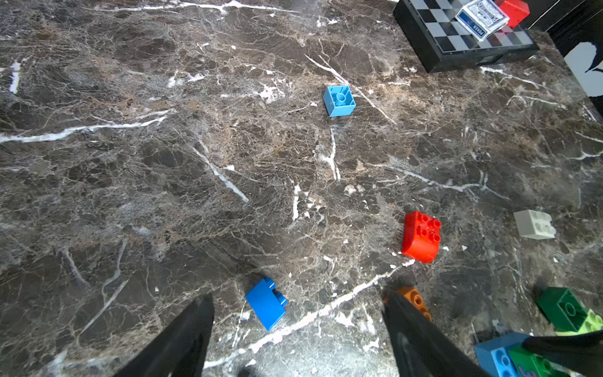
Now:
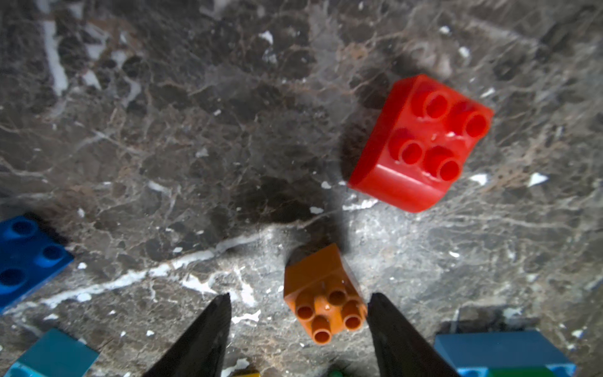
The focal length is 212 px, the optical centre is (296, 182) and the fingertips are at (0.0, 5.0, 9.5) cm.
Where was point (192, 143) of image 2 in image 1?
[341, 238]
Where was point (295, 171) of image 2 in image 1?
[381, 248]
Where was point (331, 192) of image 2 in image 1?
[396, 257]
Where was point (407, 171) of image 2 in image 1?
[424, 240]
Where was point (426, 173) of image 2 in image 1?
[430, 240]
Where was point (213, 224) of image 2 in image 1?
[351, 277]
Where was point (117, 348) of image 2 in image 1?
out of view
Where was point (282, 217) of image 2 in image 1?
[380, 271]
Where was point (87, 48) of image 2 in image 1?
[307, 204]
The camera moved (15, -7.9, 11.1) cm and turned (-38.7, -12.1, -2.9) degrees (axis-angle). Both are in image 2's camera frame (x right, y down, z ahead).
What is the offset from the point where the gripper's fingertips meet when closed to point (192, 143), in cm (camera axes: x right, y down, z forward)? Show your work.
In image 1: (341, 238)
Lens distortion: small
With the camera's turn undone = (341, 238) rotated by (38.7, 12.1, 2.9) degrees = (397, 90)
Parallax in x = 397 − 192 = 205 px
Pixels from centre = 397 − 296 = 101 px
Depth = (focal length × move right − pixels from centre × move ahead) / parallax = (212 × 15 − 101 × 11.1) / 205 = (3180 − 1121.1) / 205 = 2058.9 / 205 = 10.0 cm
Right of the camera = (x − centre x) × depth / focal length = (192 − 296) × 10.0 / 212 = -4.9 cm
Down from the camera = (y − centre y) × depth / focal length = (143 − 182) × 10.0 / 212 = -1.8 cm
From the fingertips = (right, down, depth) − fingertips = (-4.9, -1.8, 10.0) − (0.0, 5.0, 9.5) = (-4.9, -6.8, 0.5) cm
Between the fingers? no
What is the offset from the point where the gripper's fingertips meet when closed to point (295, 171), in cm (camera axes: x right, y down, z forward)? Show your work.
In image 1: (381, 248)
Lens distortion: small
With the camera's turn undone = (381, 248) rotated by (38.7, 12.1, 2.9) degrees = (442, 104)
Parallax in x = 442 − 295 = 147 px
Pixels from centre = 442 − 296 = 146 px
Depth = (focal length × move right − pixels from centre × move ahead) / parallax = (212 × 15 − 146 × 11.1) / 147 = (3180 − 1620.6) / 147 = 1559.4 / 147 = 10.6 cm
Right of the camera = (x − centre x) × depth / focal length = (295 − 296) × 10.6 / 212 = 0.0 cm
Down from the camera = (y − centre y) × depth / focal length = (171 − 182) × 10.6 / 212 = -0.5 cm
From the fingertips = (right, down, depth) − fingertips = (0.0, -0.5, 10.6) − (0.0, 5.0, 9.5) = (0.0, -5.5, 1.1) cm
Between the fingers? no
